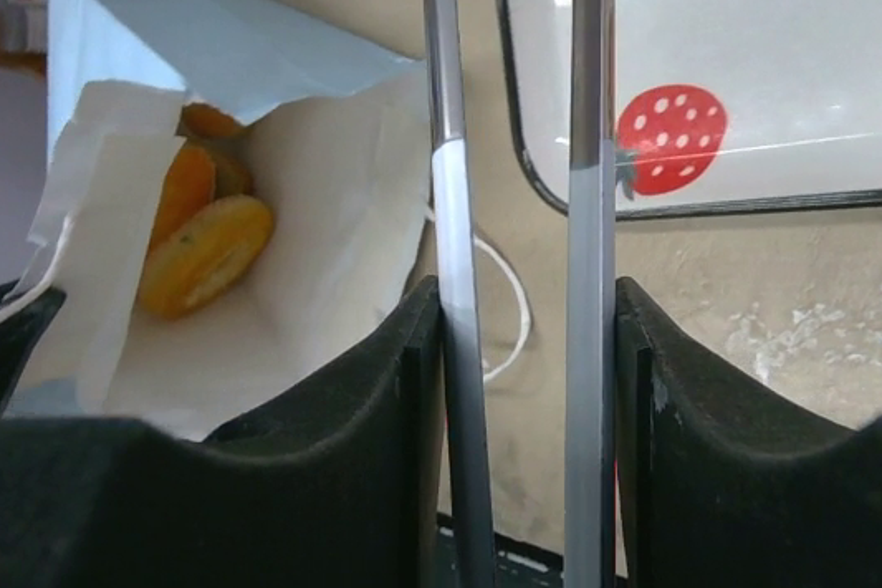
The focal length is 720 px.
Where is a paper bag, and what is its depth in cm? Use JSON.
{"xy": [166, 40], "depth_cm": 37.7}
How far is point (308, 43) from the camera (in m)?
0.406
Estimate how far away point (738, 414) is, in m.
0.077
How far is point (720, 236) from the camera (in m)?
0.287
